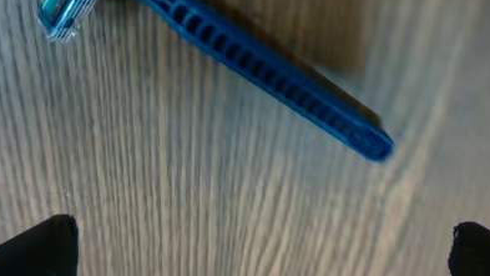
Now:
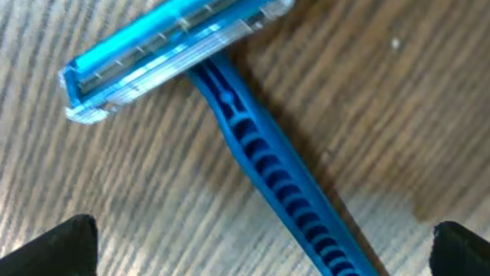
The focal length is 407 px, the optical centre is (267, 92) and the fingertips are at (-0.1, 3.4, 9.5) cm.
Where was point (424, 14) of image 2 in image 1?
out of view
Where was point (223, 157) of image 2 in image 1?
[184, 49]
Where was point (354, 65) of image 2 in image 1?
out of view
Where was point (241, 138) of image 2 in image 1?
[182, 21]
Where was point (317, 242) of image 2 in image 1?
[286, 91]
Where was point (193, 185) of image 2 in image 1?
[173, 79]
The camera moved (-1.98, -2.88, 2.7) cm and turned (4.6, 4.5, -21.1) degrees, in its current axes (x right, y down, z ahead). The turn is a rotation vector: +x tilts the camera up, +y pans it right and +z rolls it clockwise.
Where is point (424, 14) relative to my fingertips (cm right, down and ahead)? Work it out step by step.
In image 1: out of view, so can't triangulate
Depth by eye ≈ 8.3 cm
Right of the camera = (x - centre x) · depth / focal length = (424 - 267) · 8.3 / 407 = 3.2 cm
Down from the camera = (y - centre y) · depth / focal length = (14 - 92) · 8.3 / 407 = -1.6 cm
From the fingertips = (right, down, depth) - fingertips = (3.2, -1.6, 8.3) - (-0.1, 3.4, 9.5) = (3.3, -5.0, -1.2) cm
Would closing now pinch that exact spot? no
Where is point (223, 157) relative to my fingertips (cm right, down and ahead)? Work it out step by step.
In image 1: (184, 49)
Lens distortion: small
Corrected for the turn = (184, 49) rotated by (-4.6, -4.5, 21.1) degrees = (167, 48)
Parallax in y = 48 - 157 = -109 px
Pixels from centre = 48 - 92 = -44 px
Depth = (focal length · move down - pixels from centre · move ahead) / parallax = (407 · (-2.88) - (-44) · 2.7) / (-109) = (-1172.16 - (-118.8)) / (-109) = -1053.36 / (-109) = 9.7 cm
Right of the camera = (x - centre x) · depth / focal length = (223 - 267) · 9.7 / 407 = -1.0 cm
Down from the camera = (y - centre y) · depth / focal length = (157 - 92) · 9.7 / 407 = 1.5 cm
From the fingertips = (right, down, depth) - fingertips = (-1.0, 1.5, 9.7) - (-0.1, 3.4, 9.5) = (-0.9, -1.9, 0.2) cm
Would closing now pinch that exact spot? maybe
